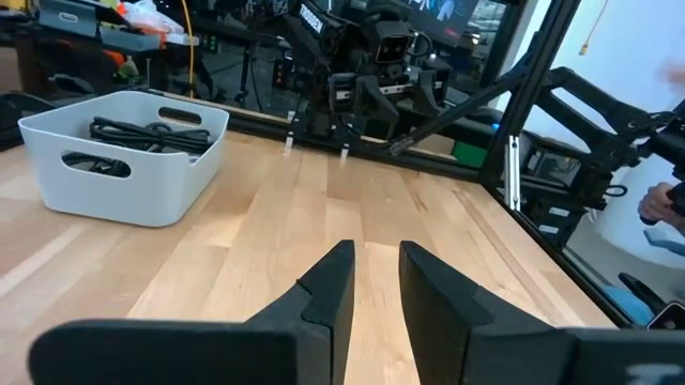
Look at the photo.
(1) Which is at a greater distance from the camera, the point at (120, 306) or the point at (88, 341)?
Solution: The point at (120, 306).
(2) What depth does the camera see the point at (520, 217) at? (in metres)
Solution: 0.59 meters.
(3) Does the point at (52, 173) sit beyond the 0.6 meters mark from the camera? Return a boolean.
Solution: False
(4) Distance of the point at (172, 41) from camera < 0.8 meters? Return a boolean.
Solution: False
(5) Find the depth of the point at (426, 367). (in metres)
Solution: 0.08 meters.
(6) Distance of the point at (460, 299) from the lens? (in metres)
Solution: 0.07 meters.
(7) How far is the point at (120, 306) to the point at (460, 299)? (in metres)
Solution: 0.28 meters.
